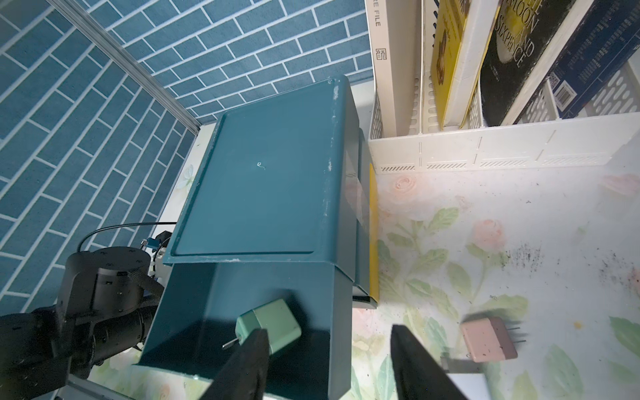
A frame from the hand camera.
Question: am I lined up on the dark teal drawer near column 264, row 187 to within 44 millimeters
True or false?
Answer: false

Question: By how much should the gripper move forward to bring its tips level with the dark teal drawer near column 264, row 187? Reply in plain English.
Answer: The dark teal drawer near column 264, row 187 lies ahead of the gripper tips, along the gripper axis, by 14.6 centimeters.

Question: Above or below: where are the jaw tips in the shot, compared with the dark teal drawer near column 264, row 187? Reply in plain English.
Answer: The jaw tips appear below the dark teal drawer near column 264, row 187 in the shot.

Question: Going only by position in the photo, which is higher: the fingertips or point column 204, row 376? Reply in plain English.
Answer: In the photo, the fingertips appear higher than point column 204, row 376.

